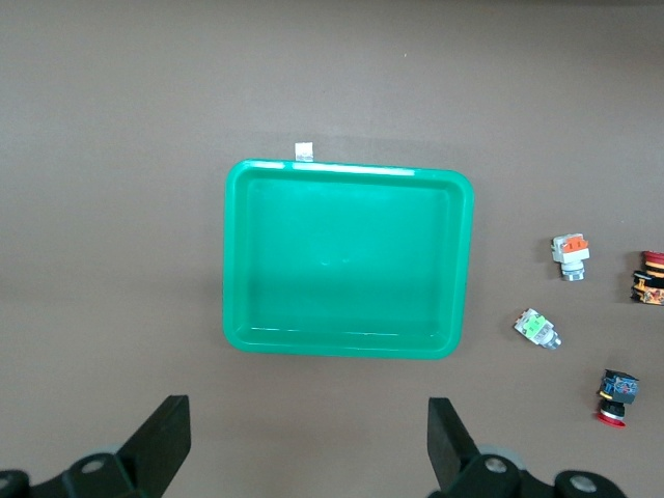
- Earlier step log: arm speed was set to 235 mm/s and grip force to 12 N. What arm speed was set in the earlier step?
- The arm speed was set to 235 mm/s.
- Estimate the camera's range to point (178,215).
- 22.1 in
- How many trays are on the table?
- There is one tray on the table.
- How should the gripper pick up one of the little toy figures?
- Gently, by its sides
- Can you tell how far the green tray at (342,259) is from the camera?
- 22.7 in
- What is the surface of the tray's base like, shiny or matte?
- Smooth and shiny
